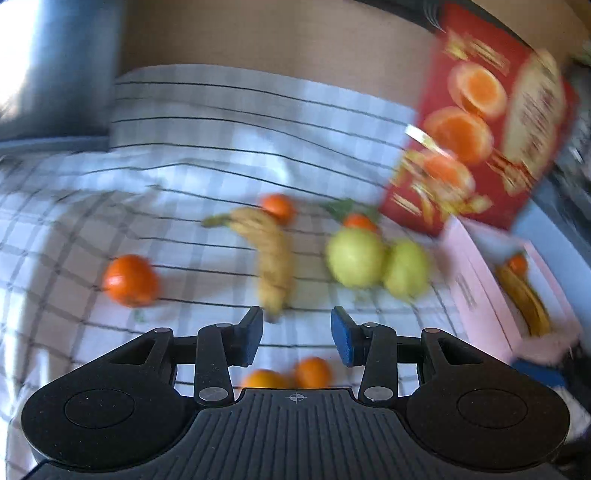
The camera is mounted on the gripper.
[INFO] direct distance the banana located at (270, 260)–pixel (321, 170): 17 centimetres
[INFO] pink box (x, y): (478, 282)
